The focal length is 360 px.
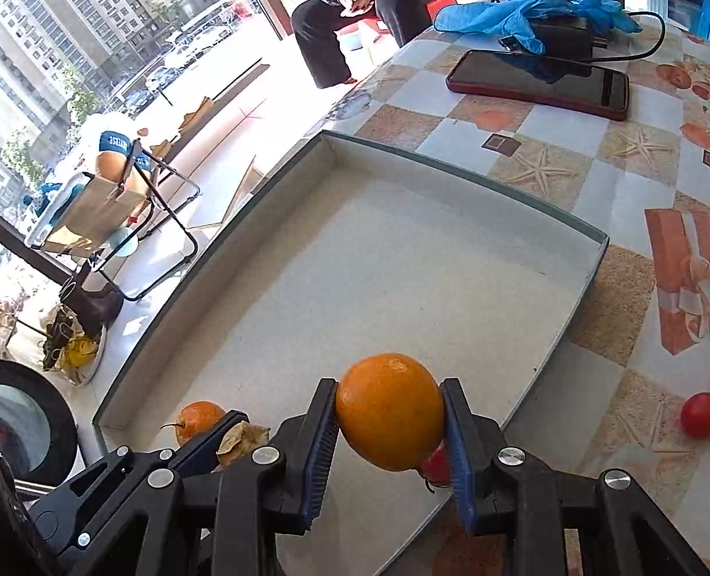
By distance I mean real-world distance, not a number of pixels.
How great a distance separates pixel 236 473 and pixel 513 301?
0.151m

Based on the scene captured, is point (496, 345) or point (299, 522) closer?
point (299, 522)

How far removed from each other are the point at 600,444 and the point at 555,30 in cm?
34.0

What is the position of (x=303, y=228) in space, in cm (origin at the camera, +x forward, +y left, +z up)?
(25.0, 3.7, 4.3)

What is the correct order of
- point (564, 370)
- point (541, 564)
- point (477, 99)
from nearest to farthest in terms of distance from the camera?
point (541, 564)
point (564, 370)
point (477, 99)

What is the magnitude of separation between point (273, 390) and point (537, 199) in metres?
0.177

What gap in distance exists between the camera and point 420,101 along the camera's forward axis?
0.924ft

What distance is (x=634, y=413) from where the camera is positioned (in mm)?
120

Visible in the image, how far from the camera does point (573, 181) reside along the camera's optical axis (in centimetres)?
18.9

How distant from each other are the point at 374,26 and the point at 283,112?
0.590 meters

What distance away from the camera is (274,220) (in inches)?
10.07

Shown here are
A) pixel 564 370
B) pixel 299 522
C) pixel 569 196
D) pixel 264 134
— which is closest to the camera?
pixel 299 522

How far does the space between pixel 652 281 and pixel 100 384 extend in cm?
168.5

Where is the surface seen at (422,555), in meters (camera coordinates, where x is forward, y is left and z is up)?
(0.130, -0.028, -0.125)

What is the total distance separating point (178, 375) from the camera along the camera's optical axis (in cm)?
23.2

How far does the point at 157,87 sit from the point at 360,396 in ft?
7.579

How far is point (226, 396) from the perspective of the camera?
20.8 centimetres

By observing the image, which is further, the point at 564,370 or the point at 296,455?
the point at 564,370

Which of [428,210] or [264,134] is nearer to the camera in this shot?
[428,210]

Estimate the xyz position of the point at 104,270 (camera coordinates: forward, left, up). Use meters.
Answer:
(1.408, 1.214, 0.092)

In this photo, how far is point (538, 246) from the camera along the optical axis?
173mm

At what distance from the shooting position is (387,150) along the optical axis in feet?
0.701

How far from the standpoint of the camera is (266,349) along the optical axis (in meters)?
0.213
